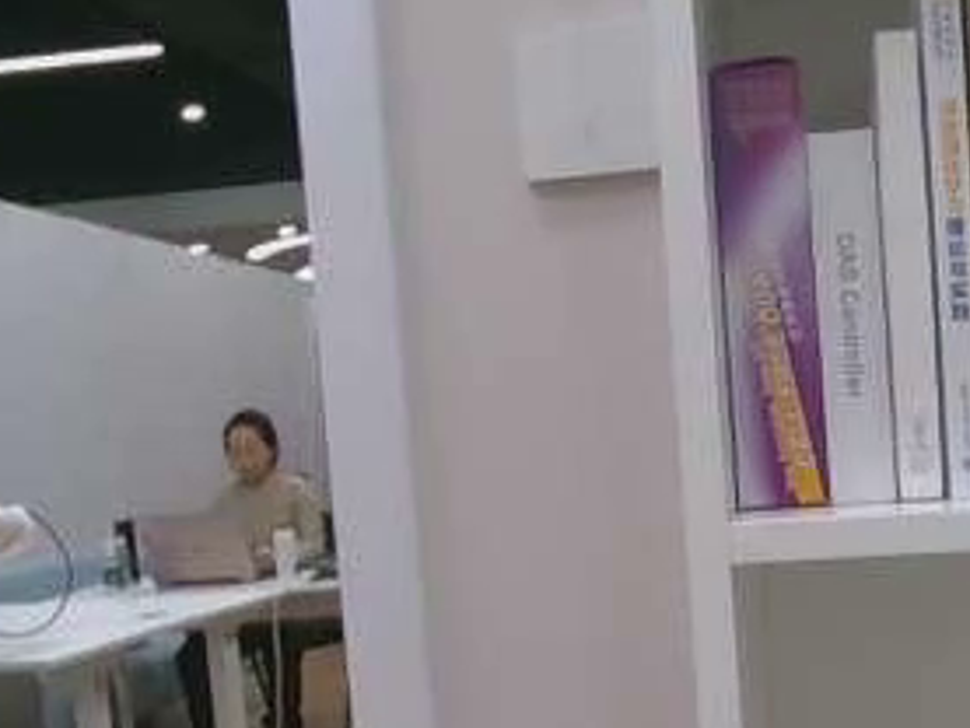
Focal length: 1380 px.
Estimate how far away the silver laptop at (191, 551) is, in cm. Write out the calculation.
True size ≈ 30.4 cm
Endpoints: (141, 551), (250, 551)
Apparent size = 250 - 141 = 109 px
Depth = focal length * true size / apparent size = 1380 * 30.4 / 109 = 384.9 cm
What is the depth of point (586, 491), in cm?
84.2
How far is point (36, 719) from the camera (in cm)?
395.2
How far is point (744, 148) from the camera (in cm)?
62.6
